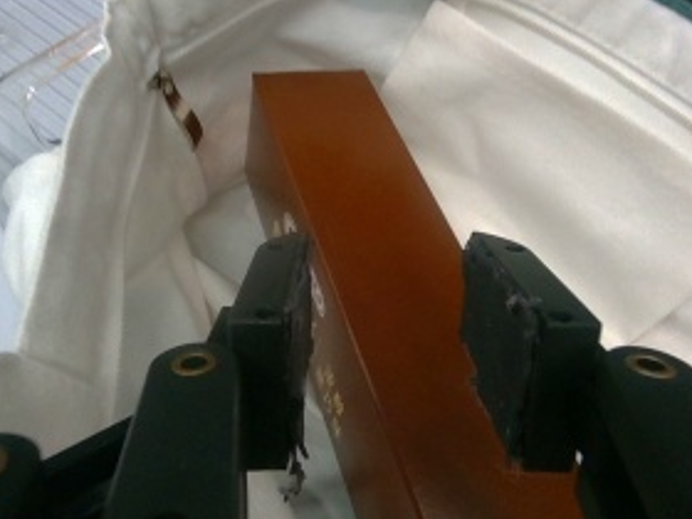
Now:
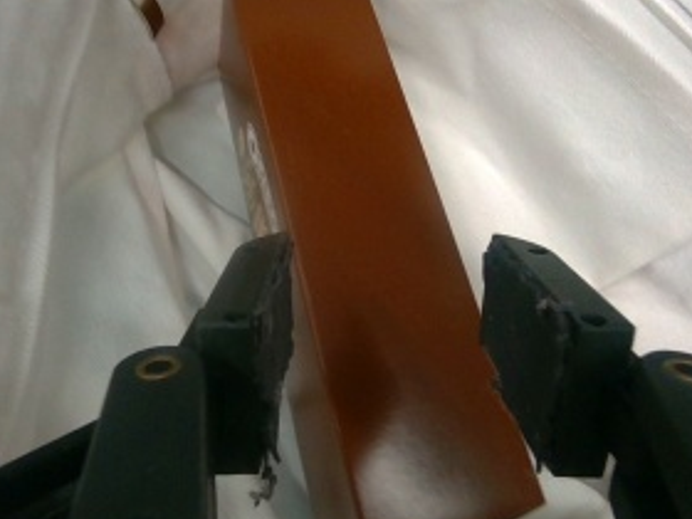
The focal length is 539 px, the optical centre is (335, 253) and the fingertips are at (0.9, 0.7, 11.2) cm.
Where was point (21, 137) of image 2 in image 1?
[99, 233]
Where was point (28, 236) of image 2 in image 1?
[104, 322]
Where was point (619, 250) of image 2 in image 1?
[641, 302]
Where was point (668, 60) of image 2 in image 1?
[652, 126]
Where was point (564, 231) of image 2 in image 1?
[586, 289]
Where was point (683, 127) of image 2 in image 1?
[677, 182]
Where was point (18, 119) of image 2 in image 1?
[97, 218]
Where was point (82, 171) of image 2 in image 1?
[136, 269]
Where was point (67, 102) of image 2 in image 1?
[130, 205]
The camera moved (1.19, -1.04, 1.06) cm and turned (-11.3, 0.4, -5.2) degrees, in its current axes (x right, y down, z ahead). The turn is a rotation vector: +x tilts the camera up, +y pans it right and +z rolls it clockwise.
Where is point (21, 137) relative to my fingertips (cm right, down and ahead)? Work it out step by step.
In image 1: (99, 233)
Lens distortion: small
Without the rotation = (99, 233) rotated by (11.3, -0.4, 5.2) degrees = (95, 102)
Disparity in x = 95 - 21 = 74 px
Pixels from centre = 95 - 335 = -240 px
Depth = (focal length * move right - pixels from centre * move ahead) / disparity = (539 * 1.19 - (-240) * 1.06) / 74 = (641.41 - (-254.4)) / 74 = 895.81 / 74 = 12.1 cm
Right of the camera = (x - centre x) * depth / focal length = (21 - 335) * 12.1 / 539 = -7.0 cm
Down from the camera = (y - centre y) * depth / focal length = (137 - 253) * 12.1 / 539 = -2.6 cm
From the fingertips = (right, down, depth) - fingertips = (-7.0, -2.6, 12.1) - (0.9, 0.7, 11.2) = (-7.9, -3.3, 0.9) cm
Between the fingers? no
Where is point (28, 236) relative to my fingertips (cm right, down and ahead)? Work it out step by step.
In image 1: (104, 322)
Lens distortion: small
Without the rotation = (104, 322) rotated by (11.3, -0.4, 5.2) degrees = (99, 194)
Disparity in x = 99 - 28 = 71 px
Pixels from centre = 99 - 335 = -236 px
Depth = (focal length * move right - pixels from centre * move ahead) / disparity = (539 * 1.19 - (-236) * 1.06) / 71 = (641.41 - (-250.16)) / 71 = 891.57 / 71 = 12.6 cm
Right of the camera = (x - centre x) * depth / focal length = (28 - 335) * 12.6 / 539 = -7.2 cm
Down from the camera = (y - centre y) * depth / focal length = (236 - 253) * 12.6 / 539 = -0.4 cm
From the fingertips = (right, down, depth) - fingertips = (-7.2, -0.4, 12.6) - (0.9, 0.7, 11.2) = (-8.1, -1.1, 1.4) cm
Between the fingers? no
